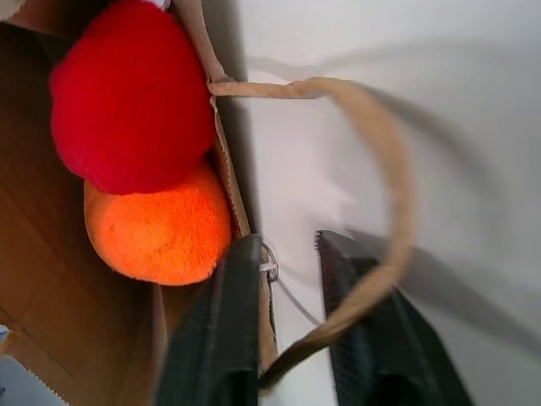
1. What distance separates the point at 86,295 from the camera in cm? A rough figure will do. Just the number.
21
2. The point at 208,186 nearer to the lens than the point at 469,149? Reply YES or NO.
NO
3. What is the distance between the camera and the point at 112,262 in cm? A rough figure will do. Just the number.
16
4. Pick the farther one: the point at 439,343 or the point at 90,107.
point at 90,107
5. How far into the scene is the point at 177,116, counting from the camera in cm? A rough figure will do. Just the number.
12
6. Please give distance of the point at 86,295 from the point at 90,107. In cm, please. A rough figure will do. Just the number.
14
